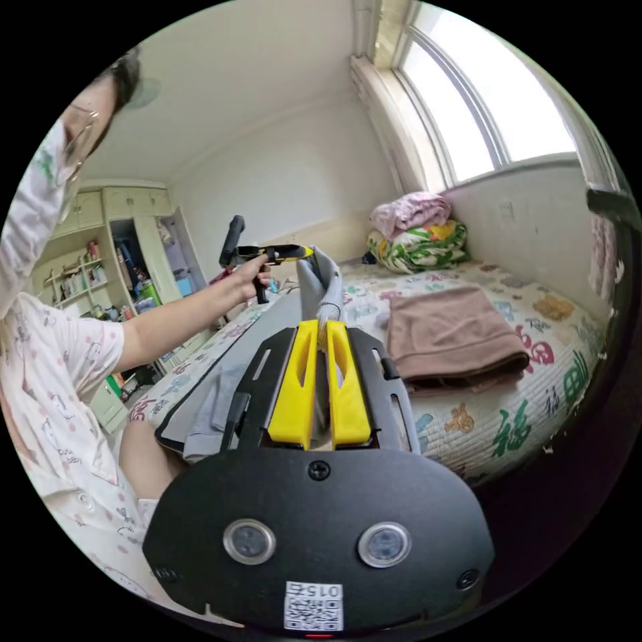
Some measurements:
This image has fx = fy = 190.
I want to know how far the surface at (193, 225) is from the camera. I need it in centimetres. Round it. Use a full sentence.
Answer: The distance from the camera to the surface at (193, 225) is 285 cm.
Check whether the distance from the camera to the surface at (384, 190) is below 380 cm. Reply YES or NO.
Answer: YES
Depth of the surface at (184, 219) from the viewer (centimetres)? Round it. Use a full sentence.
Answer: Looking through the camera, the surface at (184, 219) is about 281 cm away.
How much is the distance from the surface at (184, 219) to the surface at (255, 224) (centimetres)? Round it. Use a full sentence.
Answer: A straight line from the surface at (184, 219) to the surface at (255, 224) would be 162 cm long.
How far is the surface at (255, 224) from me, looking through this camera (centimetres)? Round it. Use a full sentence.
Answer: The distance between the lens and the surface at (255, 224) is 279 cm.
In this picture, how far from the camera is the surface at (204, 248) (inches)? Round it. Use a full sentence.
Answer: The z-distance from the camera to the surface at (204, 248) is 118 in.
